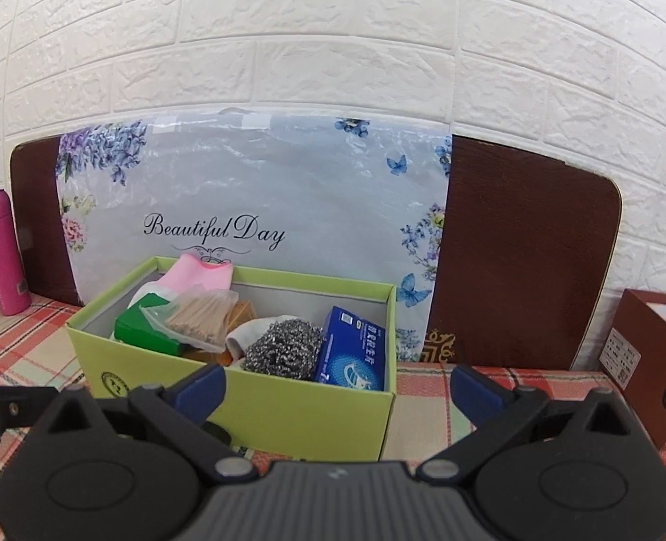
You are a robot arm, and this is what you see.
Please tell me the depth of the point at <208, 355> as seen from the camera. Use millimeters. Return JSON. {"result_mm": 254}
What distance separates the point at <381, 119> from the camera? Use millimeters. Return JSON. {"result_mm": 321}
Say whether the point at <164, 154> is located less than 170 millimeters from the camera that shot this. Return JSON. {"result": false}
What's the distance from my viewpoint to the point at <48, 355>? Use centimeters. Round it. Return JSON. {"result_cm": 32}
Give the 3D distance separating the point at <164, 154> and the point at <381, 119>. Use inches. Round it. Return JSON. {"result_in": 9}
